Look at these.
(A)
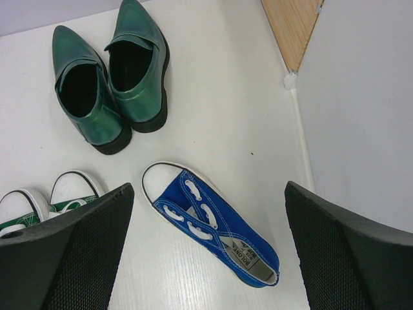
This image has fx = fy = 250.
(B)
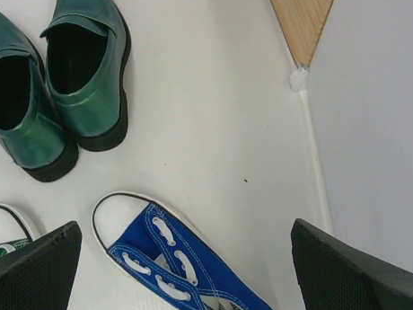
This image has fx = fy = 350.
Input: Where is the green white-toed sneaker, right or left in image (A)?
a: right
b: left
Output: b
